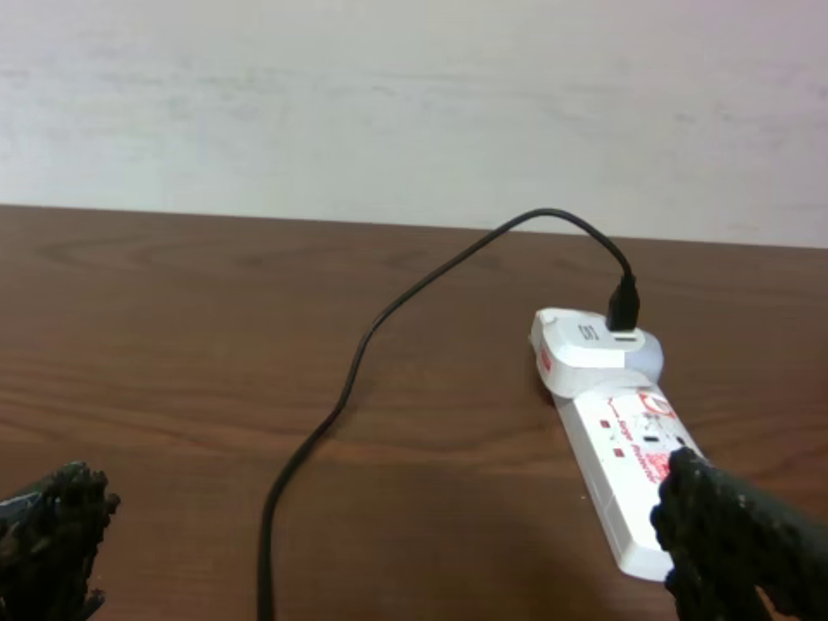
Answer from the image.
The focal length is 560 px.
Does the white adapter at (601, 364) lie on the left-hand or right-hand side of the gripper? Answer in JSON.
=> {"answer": "right"}
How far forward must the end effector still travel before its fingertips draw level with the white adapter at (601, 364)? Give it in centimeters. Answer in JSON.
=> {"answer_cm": 21.7}
